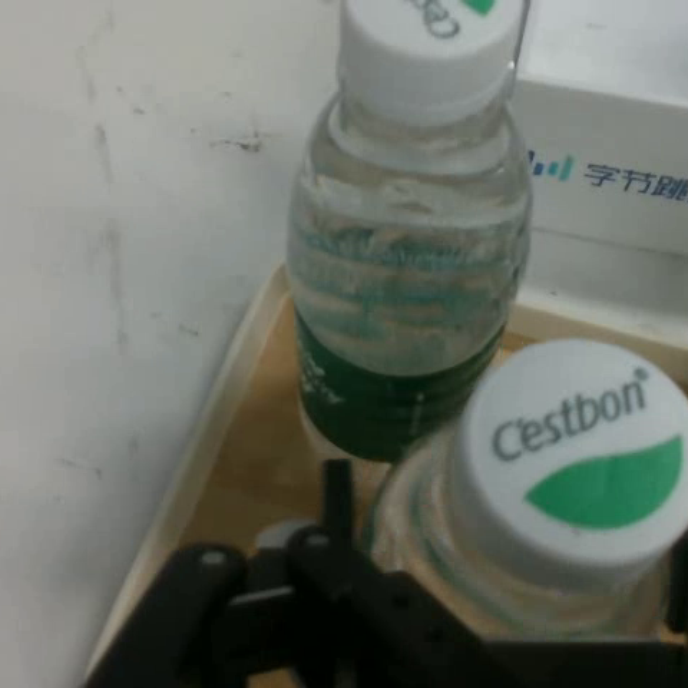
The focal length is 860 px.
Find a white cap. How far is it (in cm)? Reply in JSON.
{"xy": [423, 63], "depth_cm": 14.9}
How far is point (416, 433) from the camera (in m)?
0.25
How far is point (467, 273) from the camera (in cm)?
19.6
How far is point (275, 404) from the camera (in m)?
0.32
